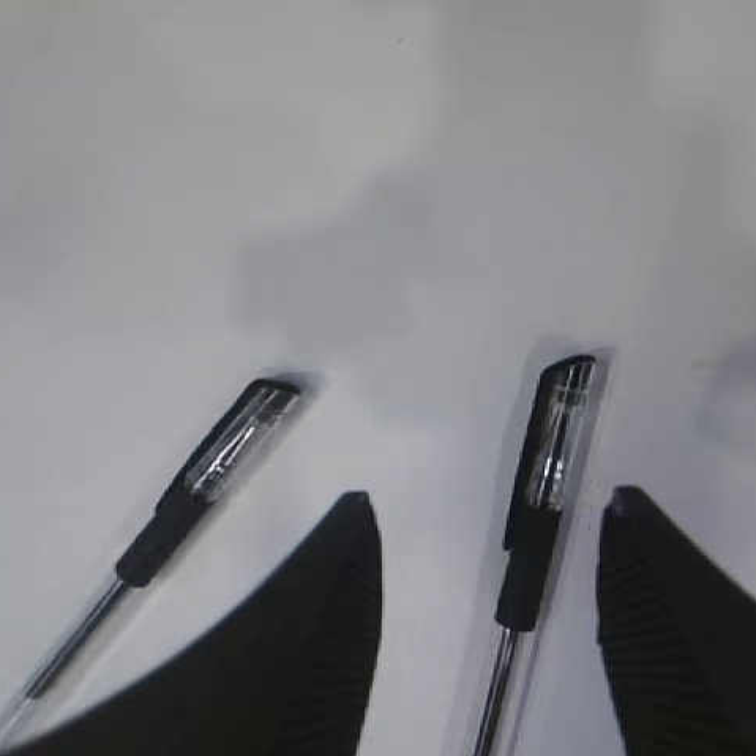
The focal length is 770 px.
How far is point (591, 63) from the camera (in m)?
0.20
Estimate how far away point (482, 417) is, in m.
0.20
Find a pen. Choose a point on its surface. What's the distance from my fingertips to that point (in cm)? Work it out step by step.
Where the fingertips would meet: at (484, 510), depth: about 12.1 cm
Pen: at (207, 477), depth: about 20.4 cm
Forward = object depth - fingertip depth = 20.4 - 12.1 = 8.3 cm
Right of the fingertips: about -7.3 cm
Down from the fingertips: about 0.8 cm
Distance = sqrt(forward^2 + right^2 + down^2) = sqrt(8.3^2 + (-7.3)^2 + 0.8^2) = 11.1 cm
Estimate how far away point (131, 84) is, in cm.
22.2
